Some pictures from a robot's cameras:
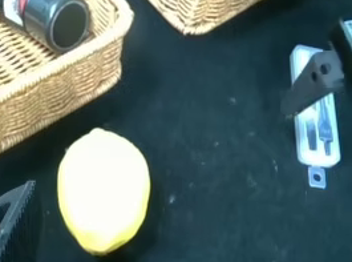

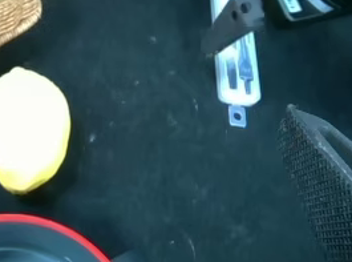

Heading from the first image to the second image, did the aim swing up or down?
down
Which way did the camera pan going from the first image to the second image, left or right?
right
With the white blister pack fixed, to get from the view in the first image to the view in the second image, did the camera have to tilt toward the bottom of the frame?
yes
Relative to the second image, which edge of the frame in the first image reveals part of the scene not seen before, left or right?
left
